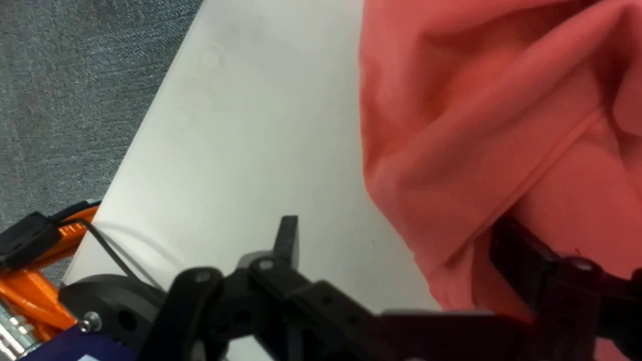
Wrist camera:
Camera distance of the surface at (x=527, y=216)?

approximately 0.149 metres

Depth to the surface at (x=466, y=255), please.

approximately 0.152 metres

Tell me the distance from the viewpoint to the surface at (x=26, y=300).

approximately 0.249 metres

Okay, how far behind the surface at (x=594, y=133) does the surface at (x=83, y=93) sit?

approximately 1.023 metres

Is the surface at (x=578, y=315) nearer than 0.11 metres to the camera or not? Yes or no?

yes

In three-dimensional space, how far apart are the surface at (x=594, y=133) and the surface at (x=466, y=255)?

approximately 0.067 metres

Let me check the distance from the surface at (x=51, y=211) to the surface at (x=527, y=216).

approximately 1.562 metres

